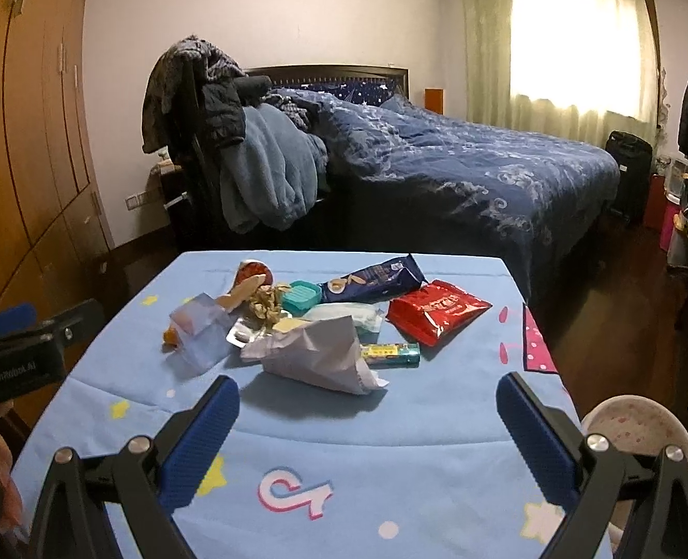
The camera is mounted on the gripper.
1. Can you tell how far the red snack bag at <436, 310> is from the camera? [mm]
Around 333 mm
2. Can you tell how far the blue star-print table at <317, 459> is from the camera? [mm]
Around 215 mm
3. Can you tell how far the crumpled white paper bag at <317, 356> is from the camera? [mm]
Around 250 mm
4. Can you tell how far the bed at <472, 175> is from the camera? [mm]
Around 681 mm
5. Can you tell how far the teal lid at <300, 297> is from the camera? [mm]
Around 388 mm
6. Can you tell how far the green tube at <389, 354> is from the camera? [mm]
Around 295 mm
